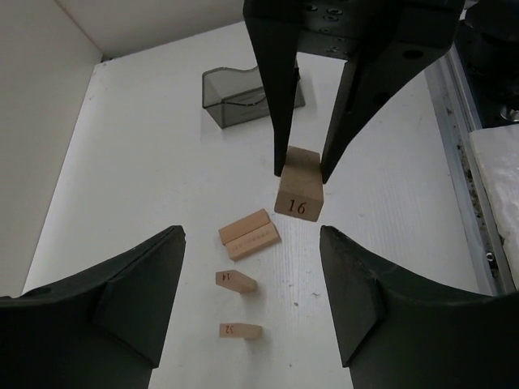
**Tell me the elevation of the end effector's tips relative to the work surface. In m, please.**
Approx. 0.279 meters.

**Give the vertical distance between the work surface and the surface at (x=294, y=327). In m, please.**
Approx. 0.000 meters.

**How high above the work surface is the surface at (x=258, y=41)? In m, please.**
Approx. 0.328 meters.

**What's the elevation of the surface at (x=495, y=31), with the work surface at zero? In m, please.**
Approx. 0.100 meters.

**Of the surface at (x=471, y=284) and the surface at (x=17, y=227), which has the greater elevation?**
The surface at (x=17, y=227).

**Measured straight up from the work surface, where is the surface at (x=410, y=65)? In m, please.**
Approx. 0.309 meters.

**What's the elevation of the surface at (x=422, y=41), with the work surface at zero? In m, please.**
Approx. 0.324 meters.

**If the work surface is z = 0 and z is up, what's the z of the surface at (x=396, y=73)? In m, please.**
Approx. 0.304 meters.

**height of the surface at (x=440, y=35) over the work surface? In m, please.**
Approx. 0.324 meters.

